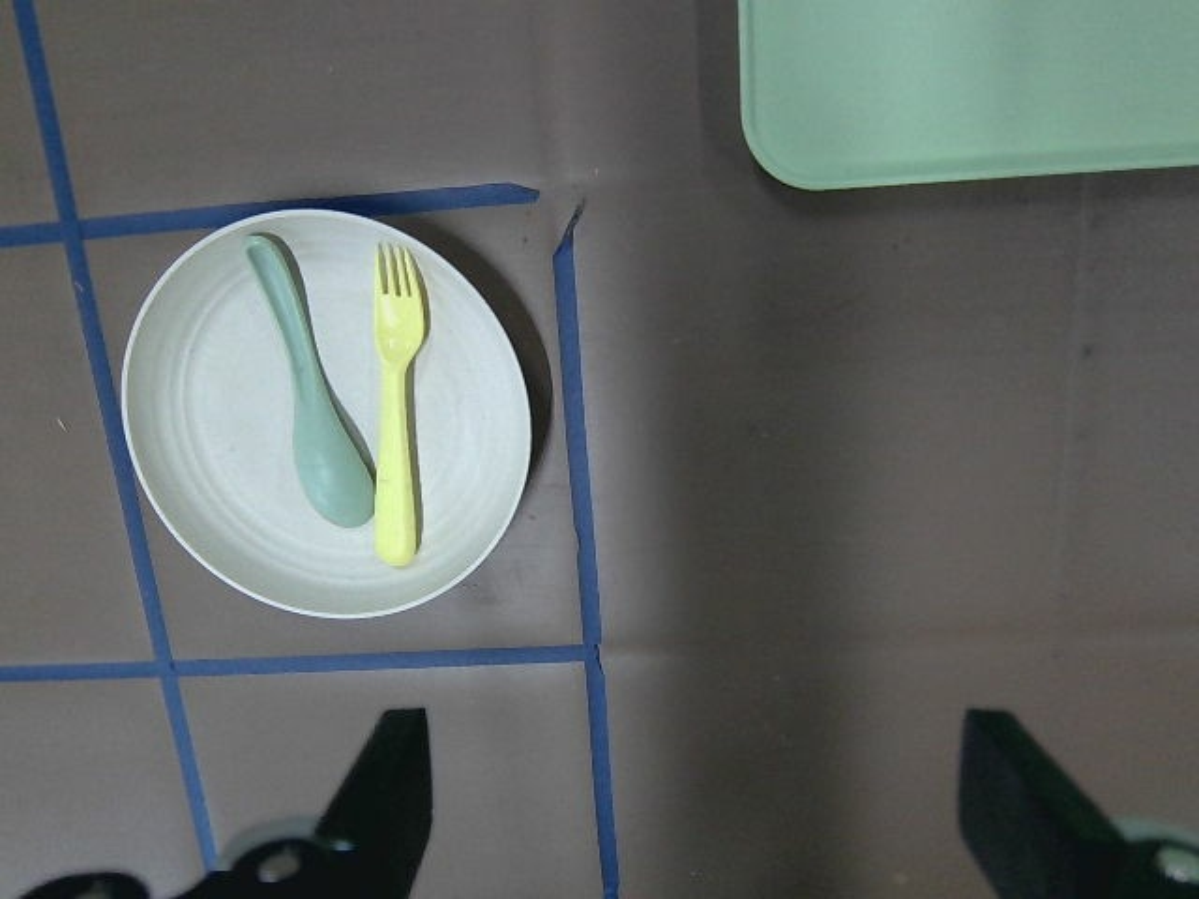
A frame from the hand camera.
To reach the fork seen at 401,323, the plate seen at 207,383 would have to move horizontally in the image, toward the right.
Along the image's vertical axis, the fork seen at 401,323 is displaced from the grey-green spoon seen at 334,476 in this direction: up.
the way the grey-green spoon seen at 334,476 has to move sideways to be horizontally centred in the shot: right.
